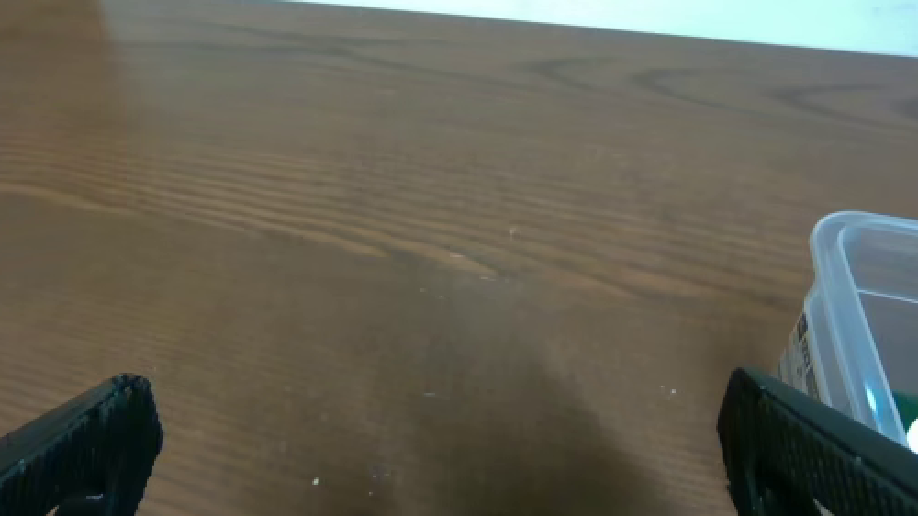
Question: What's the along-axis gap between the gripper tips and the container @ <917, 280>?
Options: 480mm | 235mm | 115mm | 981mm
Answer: 115mm

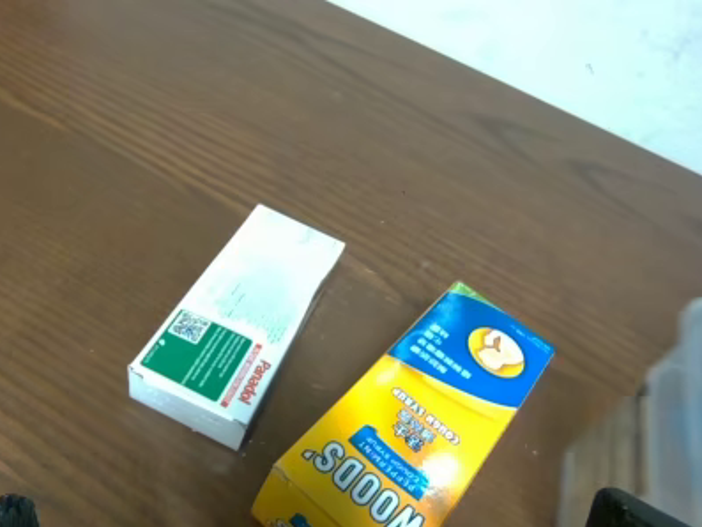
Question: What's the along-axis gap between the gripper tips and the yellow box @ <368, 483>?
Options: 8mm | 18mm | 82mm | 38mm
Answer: 82mm

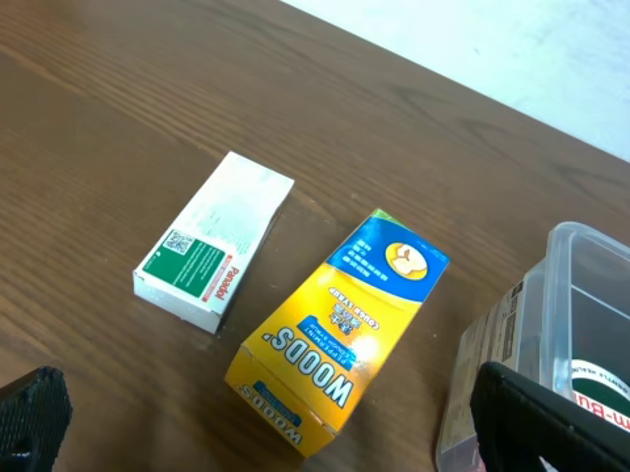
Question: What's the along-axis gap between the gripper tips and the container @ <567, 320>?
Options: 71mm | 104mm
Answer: 71mm

